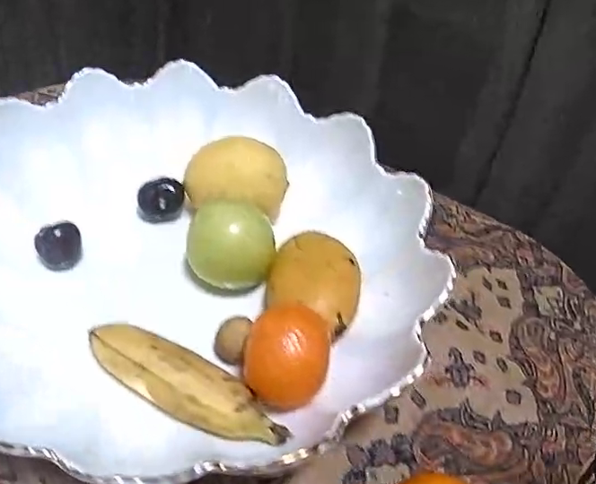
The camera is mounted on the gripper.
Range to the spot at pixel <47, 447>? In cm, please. 17.1
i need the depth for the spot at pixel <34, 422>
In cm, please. 19.5
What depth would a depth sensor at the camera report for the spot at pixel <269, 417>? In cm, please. 23.2
